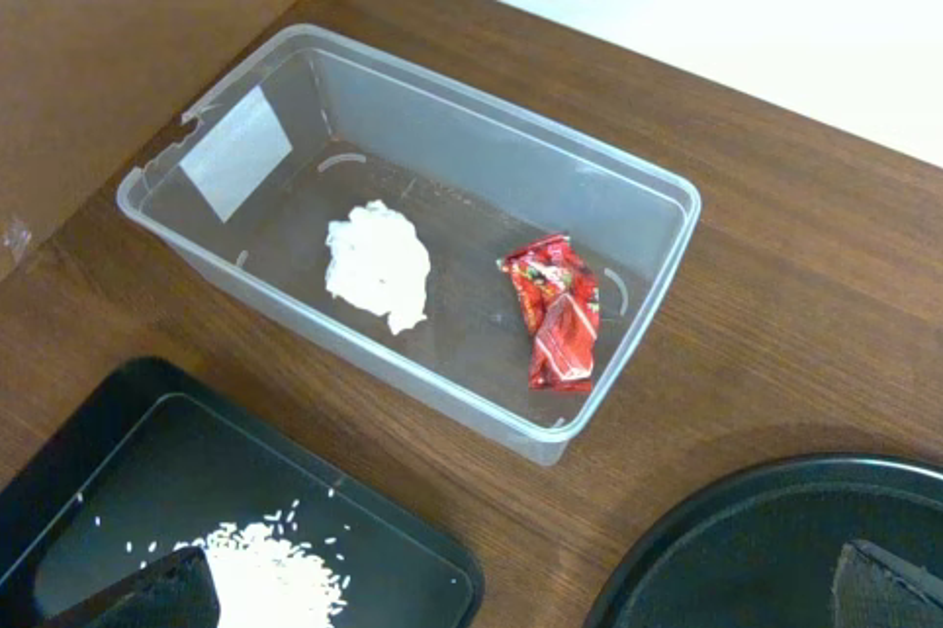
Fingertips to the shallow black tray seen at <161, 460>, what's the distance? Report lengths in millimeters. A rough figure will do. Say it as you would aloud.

three hundred eighty-seven millimetres

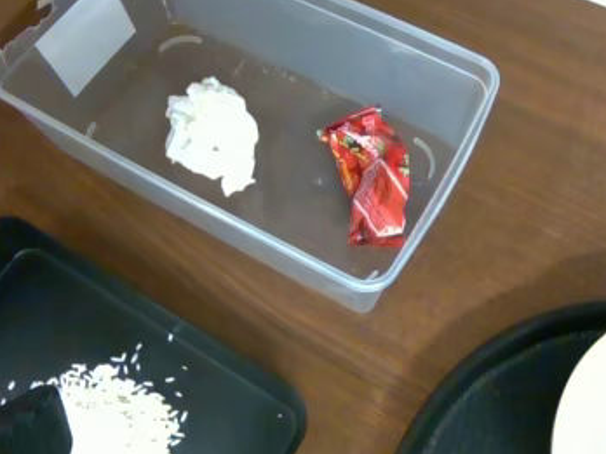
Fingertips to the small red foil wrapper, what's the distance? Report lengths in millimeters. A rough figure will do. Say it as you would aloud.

three hundred forty-six millimetres

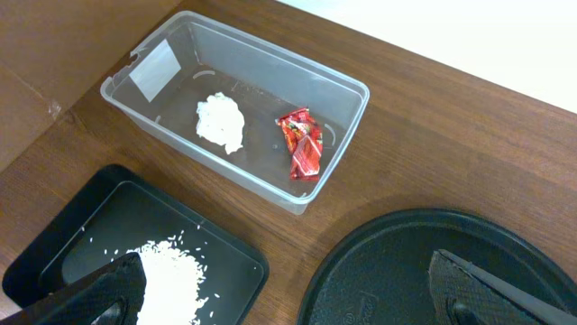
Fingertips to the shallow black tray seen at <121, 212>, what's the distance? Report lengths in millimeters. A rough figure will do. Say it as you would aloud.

three hundred eighty-six millimetres

